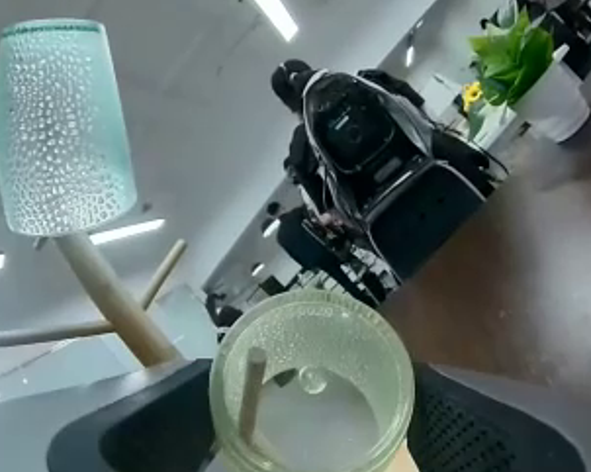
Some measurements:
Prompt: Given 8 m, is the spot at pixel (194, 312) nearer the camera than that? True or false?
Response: True

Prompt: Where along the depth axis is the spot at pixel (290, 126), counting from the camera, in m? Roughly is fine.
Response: 4.32 m

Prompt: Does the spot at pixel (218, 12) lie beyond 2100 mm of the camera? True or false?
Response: True

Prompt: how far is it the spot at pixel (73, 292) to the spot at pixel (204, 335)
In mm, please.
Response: 2018 mm

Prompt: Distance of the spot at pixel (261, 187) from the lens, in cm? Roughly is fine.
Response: 464 cm

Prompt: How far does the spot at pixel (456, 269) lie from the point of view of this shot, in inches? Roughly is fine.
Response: 16 in

